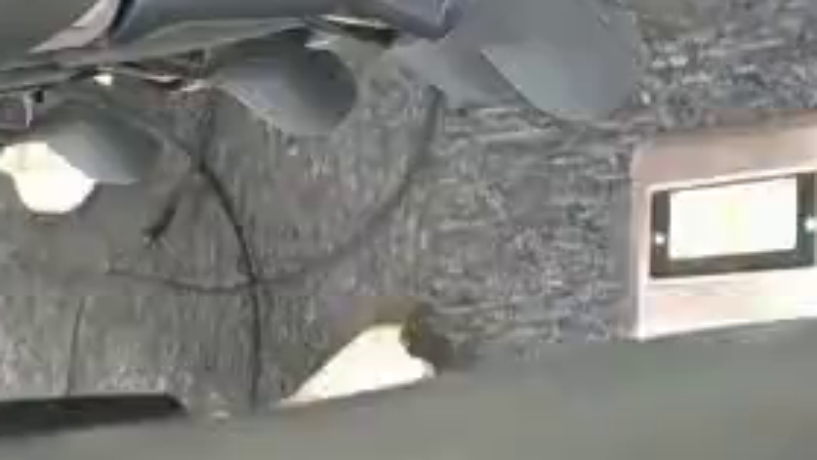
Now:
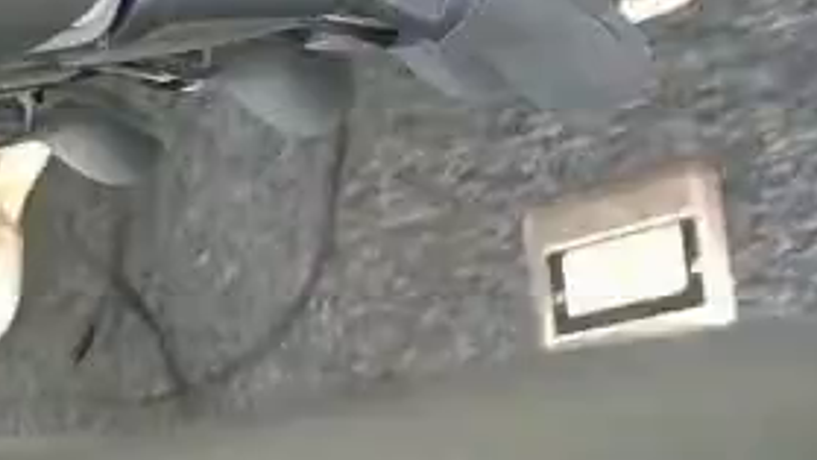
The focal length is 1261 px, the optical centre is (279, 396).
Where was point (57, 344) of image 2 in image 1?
[132, 221]
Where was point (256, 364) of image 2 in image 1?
[333, 268]
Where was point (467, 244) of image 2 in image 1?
[569, 171]
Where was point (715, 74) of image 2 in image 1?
out of view
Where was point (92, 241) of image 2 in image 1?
[180, 122]
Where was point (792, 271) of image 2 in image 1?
out of view
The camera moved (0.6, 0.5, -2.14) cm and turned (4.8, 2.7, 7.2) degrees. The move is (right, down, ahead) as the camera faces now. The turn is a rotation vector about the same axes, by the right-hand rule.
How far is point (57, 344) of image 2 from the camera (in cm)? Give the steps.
Match in image 1: (132, 221)
Lens distortion: small
Corrected for the turn = (132, 221) rotated by (-4.8, -2.7, -7.2) degrees = (59, 350)
Shift in y = 350 - 344 = 6 px, too small to triangulate
Depth by eye ~ 102.4 cm
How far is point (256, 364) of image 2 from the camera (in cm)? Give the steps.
Match in image 1: (333, 268)
Lens distortion: small
Corrected for the turn = (333, 268) rotated by (-4.8, -2.7, -7.2) degrees = (264, 372)
Shift in x = 264 - 256 = 8 px, too small to triangulate
Depth by eye ~ 89.6 cm
